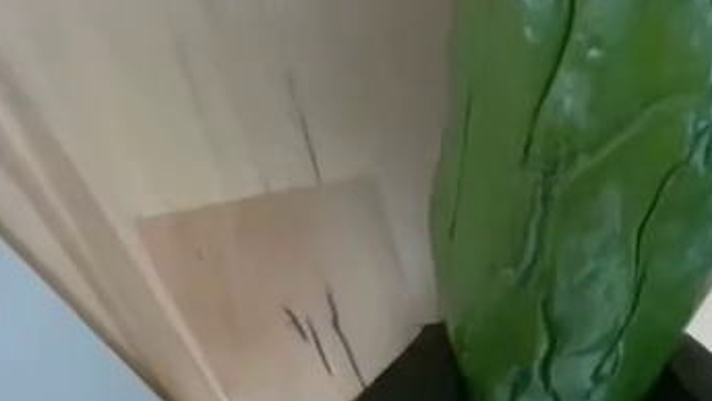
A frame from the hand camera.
How far is it from pixel (119,234) over to pixel (688,360) in cm? Answer: about 9.6cm
What's the z-distance of pixel (412,399) from the camera in cm? Answer: about 7.5cm
Need depth of pixel (119,234) from the camera. Measure in cm. Answer: about 12.6cm
Is pixel (597,69) at a shallower depth than pixel (87,108)? Return a boolean. Answer: true
I'd like to know the distance between pixel (40,391) and pixel (412,399). Measure in cm. Answer: about 8.8cm
the depth at pixel (40,391) in cm? Answer: about 13.4cm
Estimate the camera's range to pixel (688,360). Measure in cm. Answer: about 8.0cm
What distance separates pixel (597,69) from pixel (5,335) in cm? Answer: about 11.5cm
